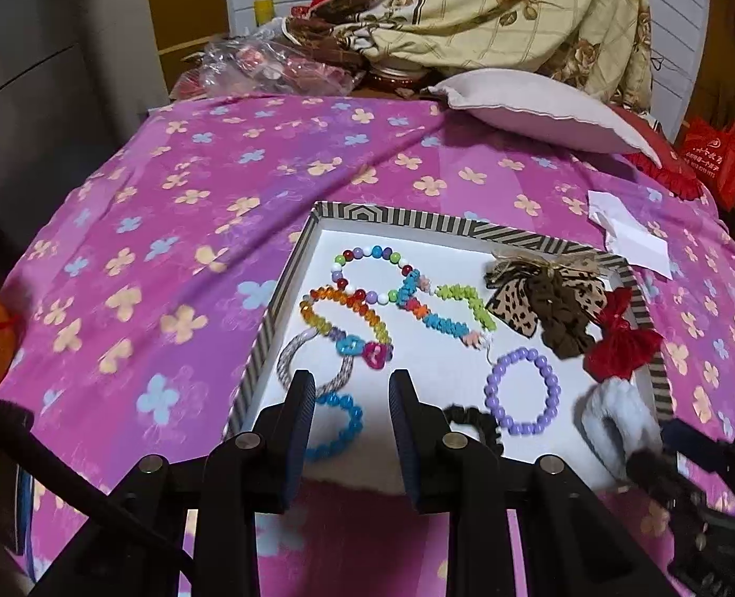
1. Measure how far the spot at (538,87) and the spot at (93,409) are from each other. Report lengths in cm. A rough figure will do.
Just about 70 centimeters.
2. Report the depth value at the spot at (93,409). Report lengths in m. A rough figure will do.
Roughly 0.19 meters from the viewpoint.
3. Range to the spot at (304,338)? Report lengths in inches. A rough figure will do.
Roughly 9 inches from the viewpoint.
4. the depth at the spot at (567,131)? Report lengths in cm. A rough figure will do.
Roughly 40 centimeters from the viewpoint.
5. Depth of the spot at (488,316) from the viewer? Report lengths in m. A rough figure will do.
I'd say 0.26 meters.
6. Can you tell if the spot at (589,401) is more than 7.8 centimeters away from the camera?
Yes
